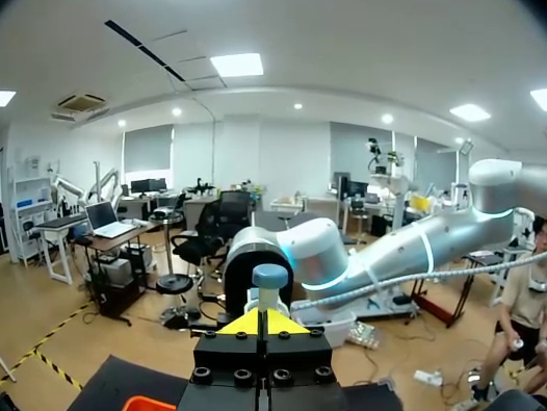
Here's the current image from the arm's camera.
farther one between the surface at (125,337) and the surface at (140,299) - the surface at (140,299)
the surface at (128,288) camera range - 1.79 m
closest between the surface at (343,91) and the surface at (408,352) - the surface at (408,352)
the surface at (127,131) depth estimate - 4.78 m
the surface at (397,226) z distance from camera - 1.89 m
the surface at (397,226) / the surface at (128,288) distance - 2.77 m
Euclidean distance the surface at (140,299) to the surface at (125,337) - 0.62 m
